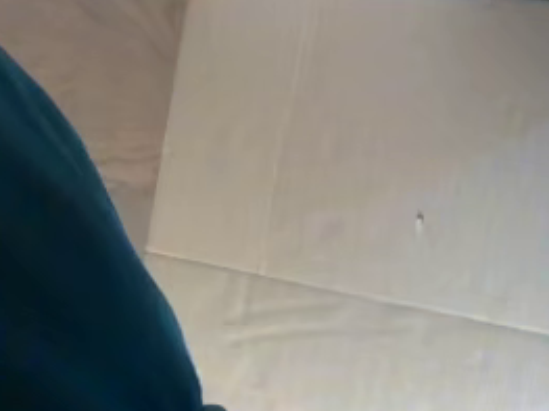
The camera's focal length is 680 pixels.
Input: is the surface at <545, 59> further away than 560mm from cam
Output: Yep.
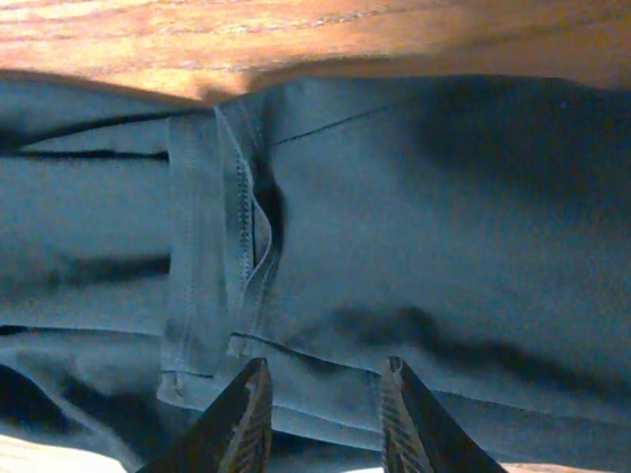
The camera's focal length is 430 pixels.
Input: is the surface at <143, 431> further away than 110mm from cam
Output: Yep.
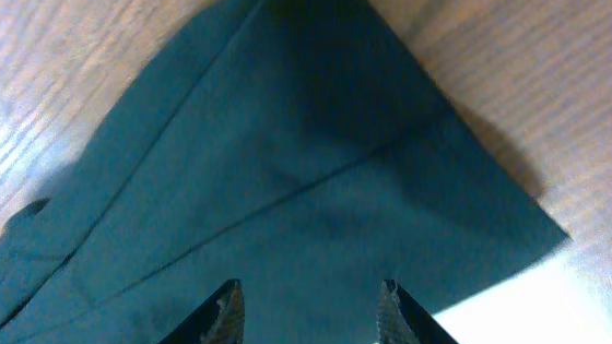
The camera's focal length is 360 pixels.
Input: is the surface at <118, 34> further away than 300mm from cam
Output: Nope.
